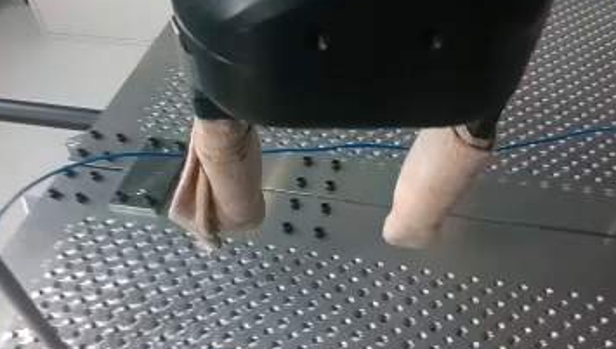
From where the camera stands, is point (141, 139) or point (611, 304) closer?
point (611, 304)

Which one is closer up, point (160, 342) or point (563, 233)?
point (160, 342)

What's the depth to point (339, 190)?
about 525 mm

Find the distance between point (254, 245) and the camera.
about 480 mm

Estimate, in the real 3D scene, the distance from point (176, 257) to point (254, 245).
about 71 mm

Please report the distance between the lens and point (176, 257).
about 473 mm

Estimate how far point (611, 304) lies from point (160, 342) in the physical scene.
about 365 mm

